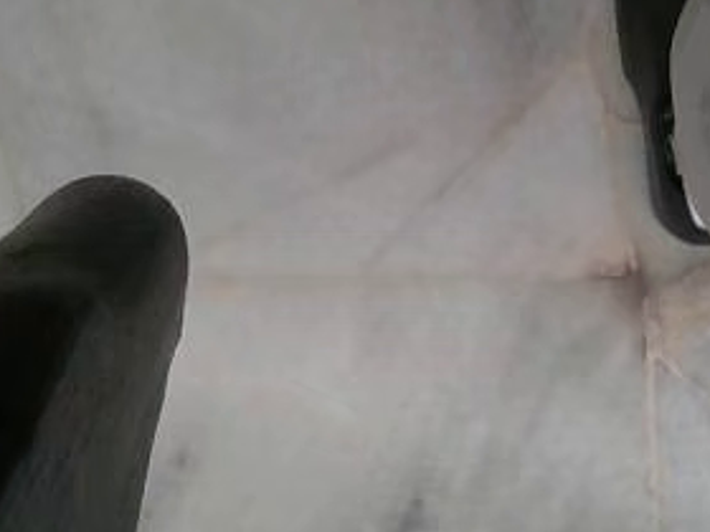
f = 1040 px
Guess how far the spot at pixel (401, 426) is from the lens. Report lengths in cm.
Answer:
Close to 63.7 cm.
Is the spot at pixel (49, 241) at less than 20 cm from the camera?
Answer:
Yes.
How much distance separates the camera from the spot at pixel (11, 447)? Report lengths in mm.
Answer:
That's 67 mm.
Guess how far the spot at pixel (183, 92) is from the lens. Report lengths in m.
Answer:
I'd say 0.607 m.
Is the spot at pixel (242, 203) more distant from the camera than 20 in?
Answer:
Yes.
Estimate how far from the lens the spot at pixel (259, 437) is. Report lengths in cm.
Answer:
I'd estimate 65.7 cm.
